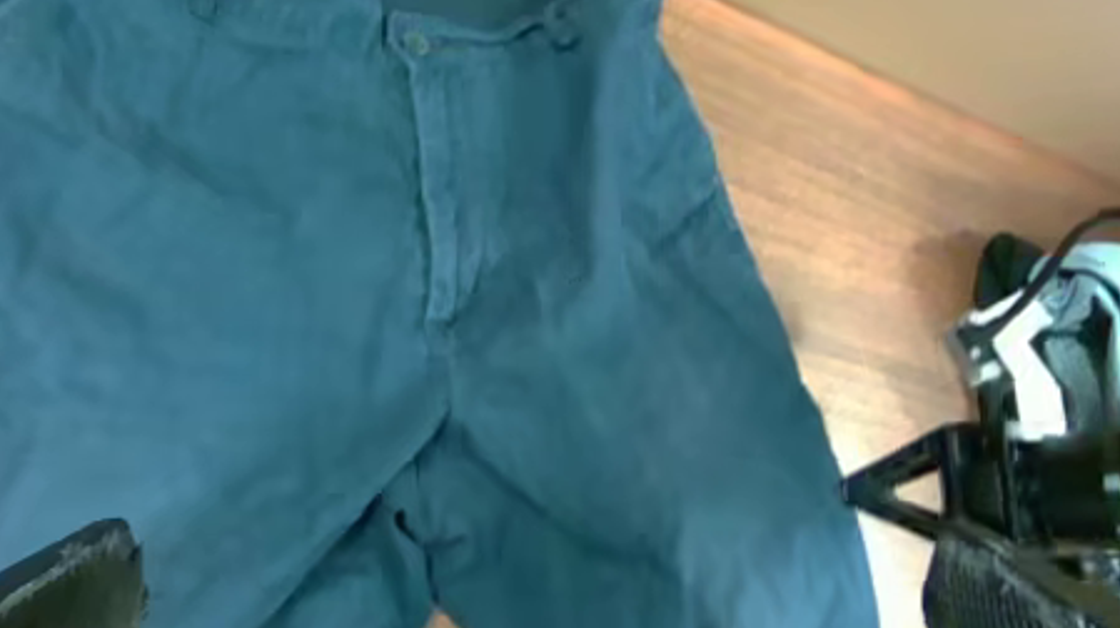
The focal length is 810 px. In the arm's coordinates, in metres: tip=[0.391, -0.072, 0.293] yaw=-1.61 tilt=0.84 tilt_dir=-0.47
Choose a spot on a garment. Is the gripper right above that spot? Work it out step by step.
Garment: at (248, 260)
Going straight down, the gripper lands at: (248, 519)
Error right in the picture ~ -0.013 m
Error up in the picture ~ 0.120 m
Picture right, in the arm's axes = (cos(yaw), sin(yaw)) = (cos(-1.61), sin(-1.61)) = (-0.039, -0.999)
Picture up, in the arm's axes = (-sin(yaw), cos(yaw)) = (0.999, -0.039)
Move = error right * picture right + error up * picture up = -0.013 * (-0.039, -0.999) + 0.120 * (0.999, -0.039) = (0.120, 0.008) m
New position = tip + move = (0.391, -0.072) + (0.120, 0.008) = (0.511, -0.064) m
Length of the move = sqrt(0.120**2 + 0.008**2) = 0.120 m
Lined up (within 0.02 m)? 0.120 >= 0.02, so no
